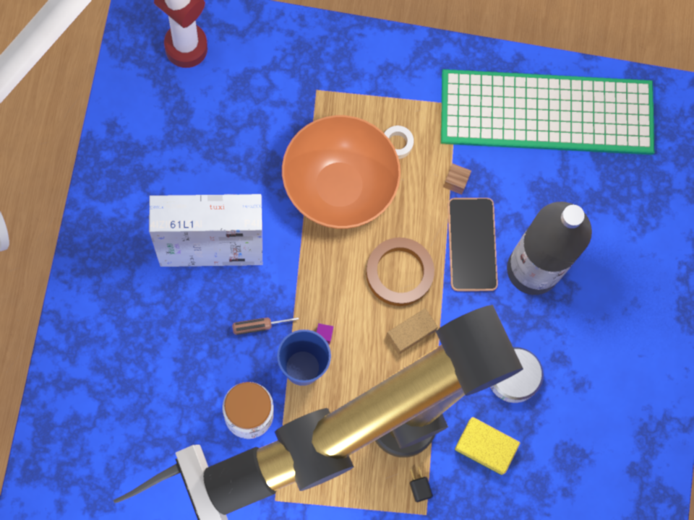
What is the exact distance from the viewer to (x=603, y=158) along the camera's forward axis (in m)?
2.30

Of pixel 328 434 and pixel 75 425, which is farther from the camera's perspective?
pixel 75 425

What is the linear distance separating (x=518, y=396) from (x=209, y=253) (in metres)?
0.53

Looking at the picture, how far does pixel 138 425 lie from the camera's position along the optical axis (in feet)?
7.04

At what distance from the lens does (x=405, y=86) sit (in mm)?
2311

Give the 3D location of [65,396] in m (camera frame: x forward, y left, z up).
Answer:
(2.149, 0.442, -0.215)

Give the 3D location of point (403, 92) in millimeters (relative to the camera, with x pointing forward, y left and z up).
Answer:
(2308, -94, 282)

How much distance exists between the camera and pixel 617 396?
2196 millimetres

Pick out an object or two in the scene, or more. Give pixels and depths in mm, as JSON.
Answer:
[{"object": "bottle", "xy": [549, 248], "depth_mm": 1998}, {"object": "sponge", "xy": [487, 445], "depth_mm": 2133}]

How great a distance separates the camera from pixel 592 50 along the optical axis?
3.21 meters

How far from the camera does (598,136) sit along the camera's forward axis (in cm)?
228.7

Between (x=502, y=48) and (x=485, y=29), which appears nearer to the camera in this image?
(x=502, y=48)

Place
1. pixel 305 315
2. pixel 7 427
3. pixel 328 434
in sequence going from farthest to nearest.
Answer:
pixel 7 427, pixel 305 315, pixel 328 434

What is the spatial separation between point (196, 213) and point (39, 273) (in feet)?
3.57

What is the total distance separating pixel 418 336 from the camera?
7.111ft

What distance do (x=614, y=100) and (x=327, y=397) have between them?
0.70 m

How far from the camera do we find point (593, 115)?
7.542 ft

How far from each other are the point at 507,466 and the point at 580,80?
0.67 meters
